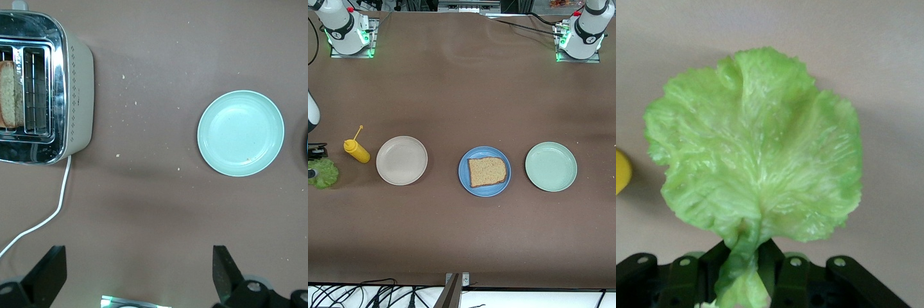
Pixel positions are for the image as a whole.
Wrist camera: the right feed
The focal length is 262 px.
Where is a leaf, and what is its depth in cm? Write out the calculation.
Pixel: (757, 147)
Endpoints: (670, 209), (860, 140)
Span in pixels = √((860 - 670)² + (209 - 140)²) = 202 px
True span ≈ 10.3 cm
Distance = focal length · true span / span in pixels = 262 · 10.3 / 202 = 13.4 cm
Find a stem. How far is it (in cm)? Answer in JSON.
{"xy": [741, 254], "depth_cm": 13.1}
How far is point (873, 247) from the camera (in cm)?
25.0
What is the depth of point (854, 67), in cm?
19.6
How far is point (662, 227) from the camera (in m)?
0.244
